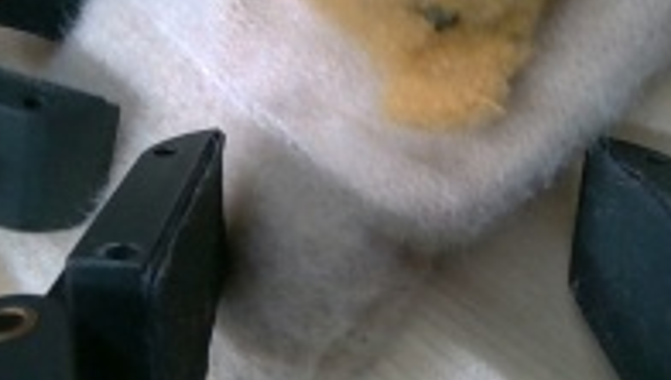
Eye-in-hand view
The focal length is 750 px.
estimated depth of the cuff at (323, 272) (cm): 11
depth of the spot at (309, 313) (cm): 11
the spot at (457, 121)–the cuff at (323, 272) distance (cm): 3
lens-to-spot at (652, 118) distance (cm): 11
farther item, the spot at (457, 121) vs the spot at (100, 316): spot at (457, 121)
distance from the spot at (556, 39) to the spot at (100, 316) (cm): 7
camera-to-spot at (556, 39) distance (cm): 10
